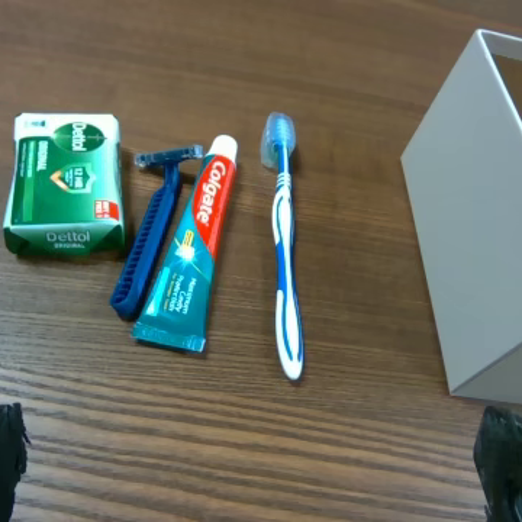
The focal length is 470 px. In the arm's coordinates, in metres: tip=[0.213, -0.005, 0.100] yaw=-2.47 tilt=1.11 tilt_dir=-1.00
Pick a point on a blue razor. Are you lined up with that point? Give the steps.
Blue razor: at (128, 296)
Spot straight below the gripper: (193, 520)
Offset right in the image ≈ -0.041 m
Offset up in the image ≈ 0.095 m
Image right, in the arm's axes = (cos(yaw), sin(yaw)) = (cos(-2.47), sin(-2.47)) = (-0.783, -0.622)
Image up, in the arm's axes = (-sin(yaw), cos(yaw)) = (0.622, -0.783)
Move = offset right × image right + offset up × image up = -0.041 × (-0.783, -0.622) + 0.095 × (0.622, -0.783) = (0.091, -0.049) m
Goal = tip + move = (0.213, -0.005) + (0.091, -0.049) = (0.304, -0.054) m
Distance to move = √(0.091² + (-0.049)²) = 0.103 m
Lined up (within 0.02 m)? 0.103 ≥ 0.02, so no
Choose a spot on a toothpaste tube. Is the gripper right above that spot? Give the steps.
Toothpaste tube: at (170, 326)
Spot straight below the gripper: (193, 520)
Offset right in the image ≈ -0.018 m
Offset up in the image ≈ 0.082 m
Image right, in the arm's axes = (cos(yaw), sin(yaw)) = (cos(-2.47), sin(-2.47)) = (-0.783, -0.622)
Image up, in the arm's axes = (-sin(yaw), cos(yaw)) = (0.622, -0.783)
Move = offset right × image right + offset up × image up = -0.018 × (-0.783, -0.622) + 0.082 × (0.622, -0.783) = (0.065, -0.053) m
Goal = tip + move = (0.213, -0.005) + (0.065, -0.053) = (0.278, -0.058) m
Distance to move = √(0.065² + (-0.053)²) = 0.084 m
Lined up (within 0.02 m)? 0.084 ≥ 0.02, so no
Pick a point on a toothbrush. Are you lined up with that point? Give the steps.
Toothbrush: at (279, 139)
Spot straight below the gripper: (193, 520)
Offset right in the image ≈ 0.036 m
Offset up in the image ≈ 0.218 m
Image right, in the arm's axes = (cos(yaw), sin(yaw)) = (cos(-2.47), sin(-2.47)) = (-0.783, -0.622)
Image up, in the arm's axes = (-sin(yaw), cos(yaw)) = (0.622, -0.783)
Move = offset right × image right + offset up × image up = 0.036 × (-0.783, -0.622) + 0.218 × (0.622, -0.783) = (0.107, -0.193) m
Goal = tip + move = (0.213, -0.005) + (0.107, -0.193) = (0.320, -0.198) m
Distance to move = √(0.107² + (-0.193)²) = 0.221 m
Lined up (within 0.02 m)? 0.221 ≥ 0.02, so no
